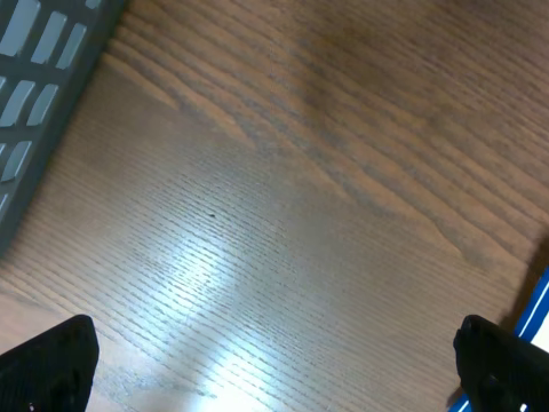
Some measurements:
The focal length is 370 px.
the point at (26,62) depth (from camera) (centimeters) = 17.1
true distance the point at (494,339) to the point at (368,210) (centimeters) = 17.9
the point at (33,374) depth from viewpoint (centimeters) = 7.1
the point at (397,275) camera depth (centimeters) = 26.1
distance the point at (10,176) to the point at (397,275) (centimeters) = 25.4
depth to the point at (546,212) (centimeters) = 24.9
